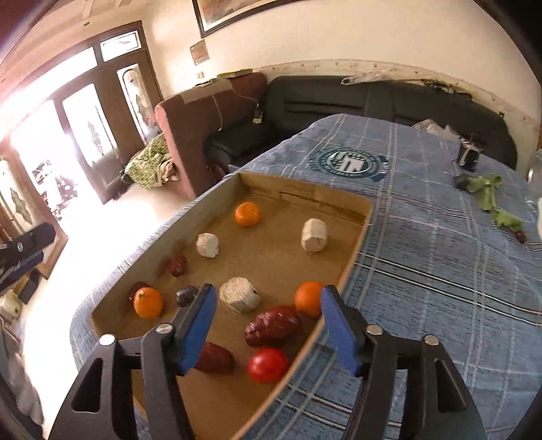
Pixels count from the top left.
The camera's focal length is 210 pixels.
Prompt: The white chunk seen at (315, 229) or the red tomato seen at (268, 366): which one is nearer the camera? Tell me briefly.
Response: The red tomato, I think.

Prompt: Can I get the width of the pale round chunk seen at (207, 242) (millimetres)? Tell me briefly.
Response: Approximately 26 mm.

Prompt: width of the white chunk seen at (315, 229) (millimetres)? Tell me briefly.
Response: 27 mm wide.

